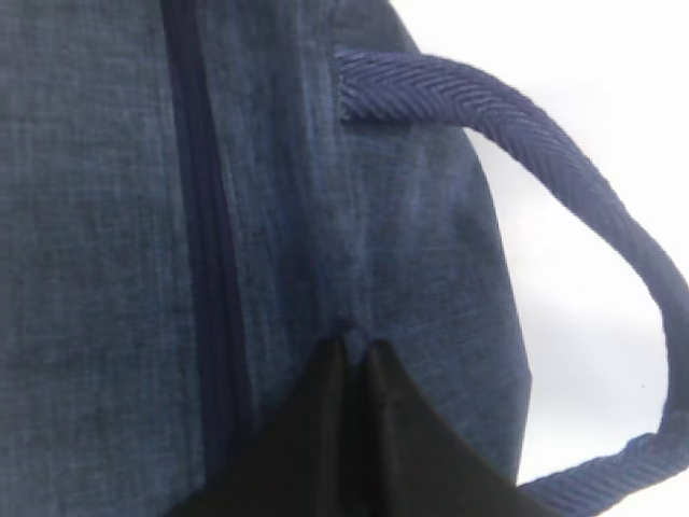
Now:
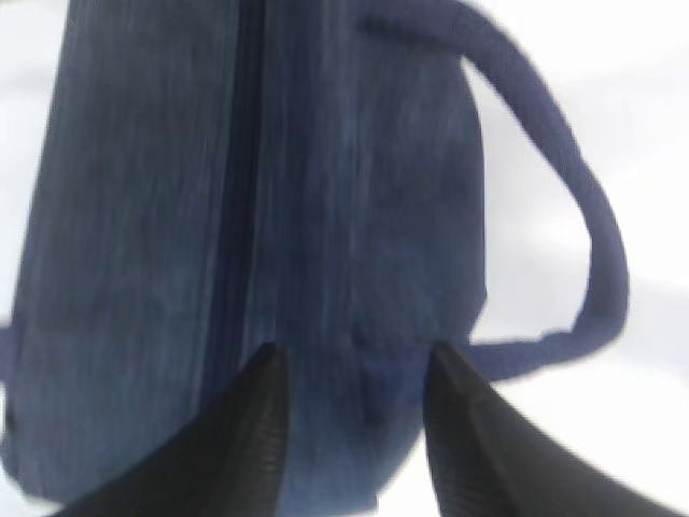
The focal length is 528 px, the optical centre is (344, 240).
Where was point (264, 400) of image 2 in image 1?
on the gripper
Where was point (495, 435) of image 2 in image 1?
on the gripper
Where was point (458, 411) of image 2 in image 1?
on the gripper
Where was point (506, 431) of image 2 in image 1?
on the gripper
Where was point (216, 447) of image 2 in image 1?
on the gripper
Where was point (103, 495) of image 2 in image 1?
on the gripper
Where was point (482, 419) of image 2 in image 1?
on the gripper
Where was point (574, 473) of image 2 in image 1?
on the gripper
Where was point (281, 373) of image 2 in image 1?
on the gripper
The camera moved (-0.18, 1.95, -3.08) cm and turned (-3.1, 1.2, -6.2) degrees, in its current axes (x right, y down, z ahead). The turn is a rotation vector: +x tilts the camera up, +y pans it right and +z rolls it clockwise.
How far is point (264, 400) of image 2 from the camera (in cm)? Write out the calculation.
In image 1: it moves with the camera, so can't triangulate
Depth ≈ 9.3 cm
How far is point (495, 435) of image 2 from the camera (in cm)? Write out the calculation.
In image 1: it moves with the camera, so can't triangulate
Depth ≈ 7.9 cm
